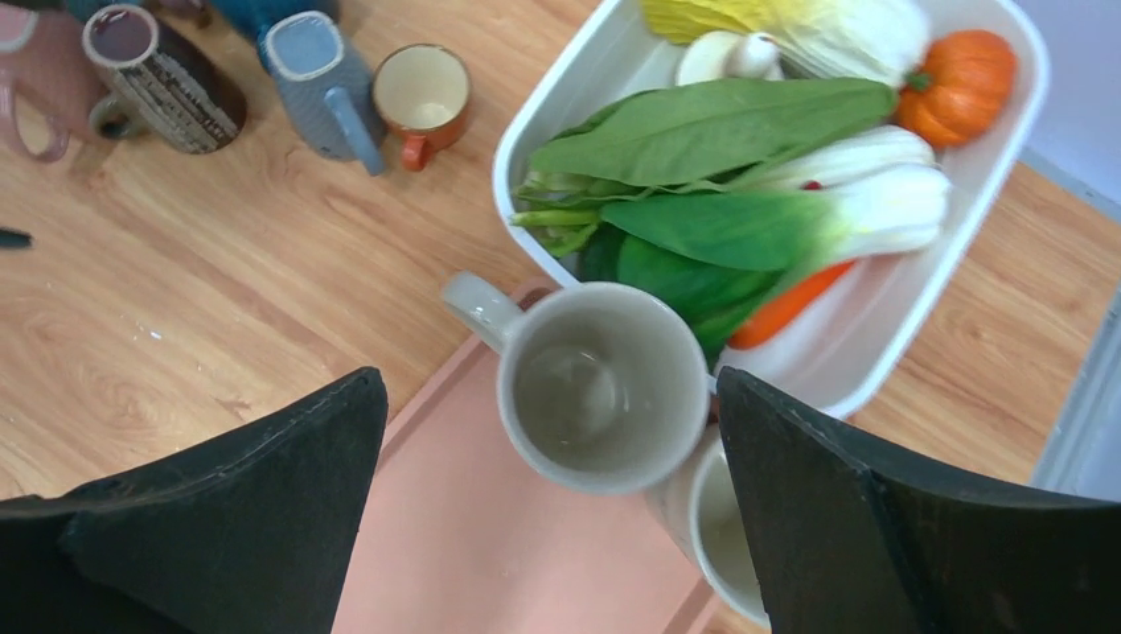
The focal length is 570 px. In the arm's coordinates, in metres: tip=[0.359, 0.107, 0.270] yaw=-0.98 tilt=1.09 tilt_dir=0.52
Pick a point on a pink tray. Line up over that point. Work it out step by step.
Pink tray: at (496, 554)
Spot straight below the gripper: (516, 403)
Offset right in the picture ≈ -0.006 m
Offset up in the picture ≈ -0.088 m
Picture right, in the arm's axes = (cos(yaw), sin(yaw)) = (cos(-0.98), sin(-0.98)) = (0.557, -0.830)
Picture up, in the arm's axes = (-sin(yaw), cos(yaw)) = (0.830, 0.557)
Move = offset right · picture right + offset up · picture up = -0.006 · (0.557, -0.830) + (-0.088) · (0.830, 0.557) = (-0.076, -0.044) m
New position = tip + move = (0.359, 0.107) + (-0.076, -0.044) = (0.283, 0.063) m
Distance to move = √((-0.076)² + (-0.044)²) = 0.088 m
Lined up to begin with (within 0.02 m)? 0.088 ≥ 0.02, so no
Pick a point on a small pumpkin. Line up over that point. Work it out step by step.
Small pumpkin: at (955, 95)
Spot straight below the gripper: (516, 403)
Offset right in the picture ≈ 0.303 m
Offset up in the picture ≈ 0.212 m
Picture right, in the arm's axes = (cos(yaw), sin(yaw)) = (cos(-0.98), sin(-0.98)) = (0.557, -0.830)
Picture up, in the arm's axes = (-sin(yaw), cos(yaw)) = (0.830, 0.557)
Move = offset right · picture right + offset up · picture up = 0.303 · (0.557, -0.830) + 0.212 · (0.830, 0.557) = (0.345, -0.133) m
New position = tip + move = (0.359, 0.107) + (0.345, -0.133) = (0.704, -0.026) m
Distance to move = √(0.345² + (-0.133)²) = 0.370 m
Lined up to begin with (within 0.02 m)? 0.370 ≥ 0.02, so no
